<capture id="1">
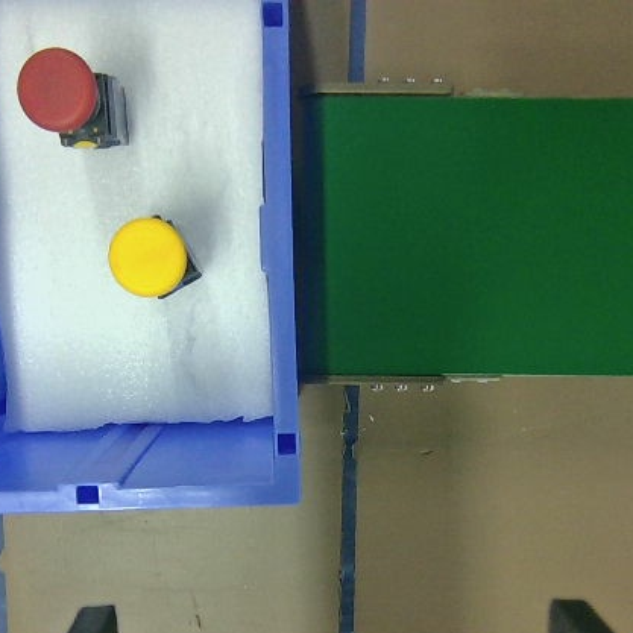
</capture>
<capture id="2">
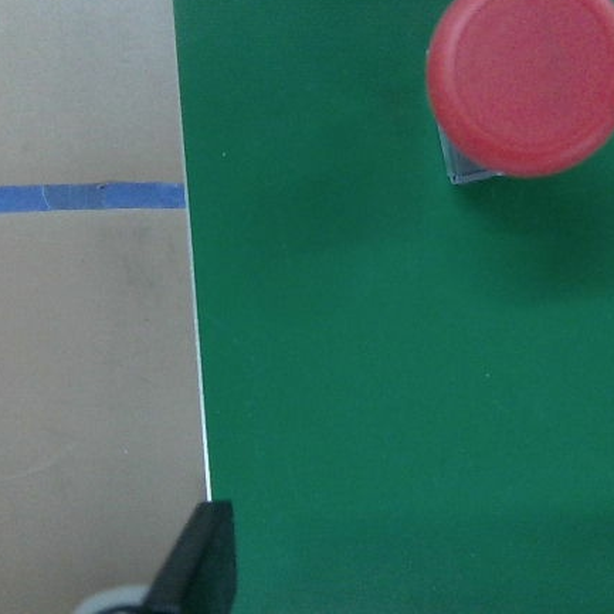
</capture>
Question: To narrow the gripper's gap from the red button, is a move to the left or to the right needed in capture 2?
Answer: right

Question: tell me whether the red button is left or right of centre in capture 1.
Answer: left

